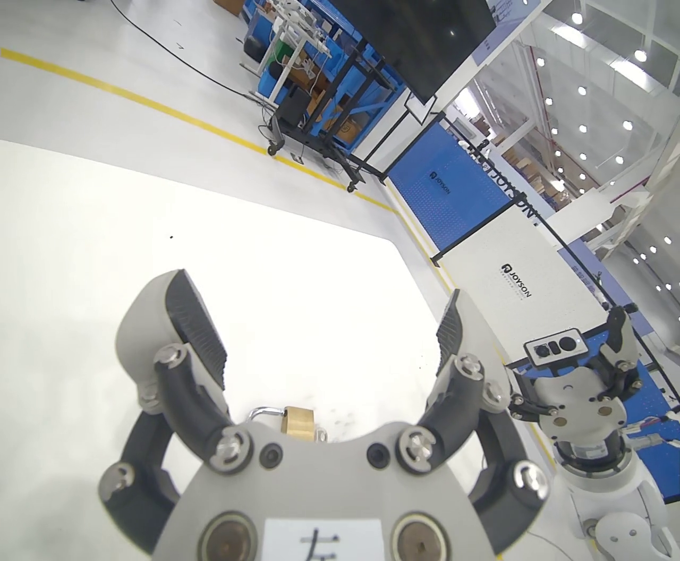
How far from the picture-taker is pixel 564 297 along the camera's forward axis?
2.185 metres

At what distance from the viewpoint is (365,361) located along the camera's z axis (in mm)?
387

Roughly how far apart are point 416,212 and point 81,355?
11.077 feet

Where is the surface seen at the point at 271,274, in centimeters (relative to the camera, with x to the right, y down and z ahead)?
(-8.3, -0.8, 35.7)

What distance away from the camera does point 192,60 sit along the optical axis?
2064mm

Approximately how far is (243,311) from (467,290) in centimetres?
300.7

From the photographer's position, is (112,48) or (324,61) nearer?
(112,48)

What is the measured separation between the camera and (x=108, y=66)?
1353 millimetres

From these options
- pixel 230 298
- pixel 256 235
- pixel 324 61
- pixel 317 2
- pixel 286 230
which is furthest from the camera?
pixel 317 2

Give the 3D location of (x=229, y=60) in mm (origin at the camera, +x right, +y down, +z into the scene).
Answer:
(-1090, -2382, 2617)

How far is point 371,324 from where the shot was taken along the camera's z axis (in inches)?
17.68

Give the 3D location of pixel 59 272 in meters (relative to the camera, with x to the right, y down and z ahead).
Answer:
(-0.228, -0.007, 0.199)

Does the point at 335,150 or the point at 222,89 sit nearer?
the point at 222,89

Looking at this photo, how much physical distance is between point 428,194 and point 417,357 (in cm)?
300.9

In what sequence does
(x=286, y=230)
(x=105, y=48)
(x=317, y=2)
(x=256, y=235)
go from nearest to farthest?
(x=256, y=235)
(x=286, y=230)
(x=105, y=48)
(x=317, y=2)

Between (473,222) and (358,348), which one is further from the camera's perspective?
(473,222)

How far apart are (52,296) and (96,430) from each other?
111mm

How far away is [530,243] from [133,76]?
3.399m

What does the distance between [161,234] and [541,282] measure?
2973 millimetres

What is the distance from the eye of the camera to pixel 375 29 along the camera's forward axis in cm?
163.1

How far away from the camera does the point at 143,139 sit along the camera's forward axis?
4.090ft

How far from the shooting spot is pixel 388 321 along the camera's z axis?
487mm

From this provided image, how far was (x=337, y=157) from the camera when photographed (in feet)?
8.195
